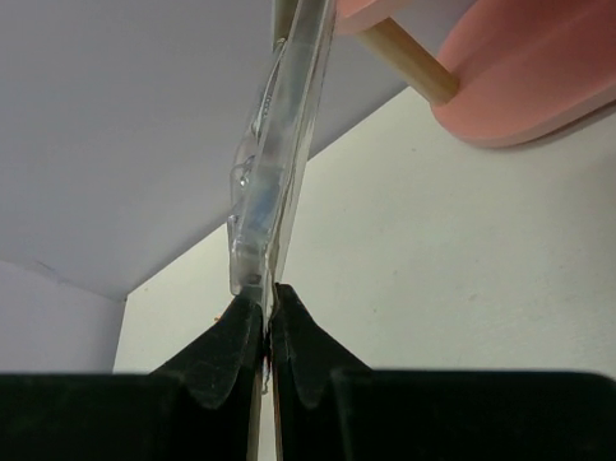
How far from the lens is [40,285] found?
0.882 m

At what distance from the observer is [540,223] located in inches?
14.90

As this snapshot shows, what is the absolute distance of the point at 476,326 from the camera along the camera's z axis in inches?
15.13

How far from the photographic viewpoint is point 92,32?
1.626ft

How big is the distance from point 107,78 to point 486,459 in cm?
59.5

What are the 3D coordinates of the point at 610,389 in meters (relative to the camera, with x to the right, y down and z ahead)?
(0.020, 0.011, 0.035)

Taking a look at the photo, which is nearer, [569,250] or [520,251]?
[569,250]

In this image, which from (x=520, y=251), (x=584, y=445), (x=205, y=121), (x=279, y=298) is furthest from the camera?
(x=205, y=121)

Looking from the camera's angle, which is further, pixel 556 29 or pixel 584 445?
pixel 556 29

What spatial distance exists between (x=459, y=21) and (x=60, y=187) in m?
0.562

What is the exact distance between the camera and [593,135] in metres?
0.374

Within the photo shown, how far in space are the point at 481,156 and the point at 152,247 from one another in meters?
0.575

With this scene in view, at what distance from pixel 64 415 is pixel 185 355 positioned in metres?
0.058

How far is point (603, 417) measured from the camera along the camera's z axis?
33mm

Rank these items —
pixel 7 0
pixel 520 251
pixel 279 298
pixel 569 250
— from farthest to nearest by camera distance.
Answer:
1. pixel 7 0
2. pixel 520 251
3. pixel 569 250
4. pixel 279 298

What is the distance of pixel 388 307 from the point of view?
1.494 ft

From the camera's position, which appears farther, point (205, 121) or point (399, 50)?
point (205, 121)

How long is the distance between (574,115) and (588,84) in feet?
0.072

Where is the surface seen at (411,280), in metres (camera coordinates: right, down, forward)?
(0.089, 0.044, 0.449)

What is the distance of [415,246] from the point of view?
0.460 metres

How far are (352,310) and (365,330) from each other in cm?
2.8

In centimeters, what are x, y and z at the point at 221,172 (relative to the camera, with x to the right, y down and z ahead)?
(-11.9, -7.9, 68.1)

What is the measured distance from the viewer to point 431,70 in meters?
0.438
